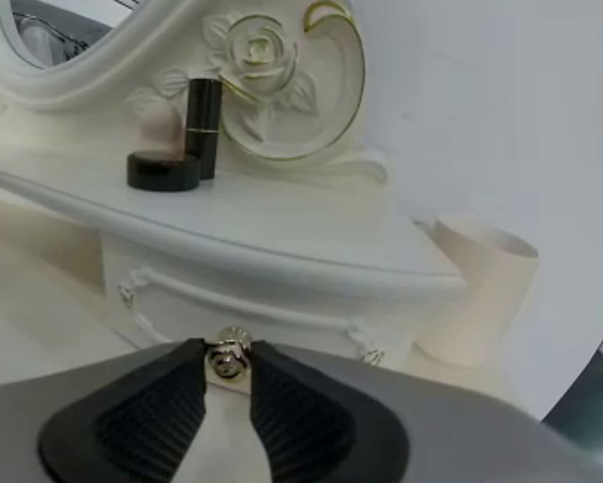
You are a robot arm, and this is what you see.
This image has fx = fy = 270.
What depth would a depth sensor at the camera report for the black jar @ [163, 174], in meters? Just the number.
0.144
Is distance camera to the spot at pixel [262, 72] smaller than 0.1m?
No.
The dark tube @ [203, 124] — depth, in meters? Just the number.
0.173
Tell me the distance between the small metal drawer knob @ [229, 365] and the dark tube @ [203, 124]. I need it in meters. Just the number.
0.159
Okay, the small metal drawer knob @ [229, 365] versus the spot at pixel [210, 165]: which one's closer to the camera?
small metal drawer knob @ [229, 365]
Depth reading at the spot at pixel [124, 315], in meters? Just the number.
0.134
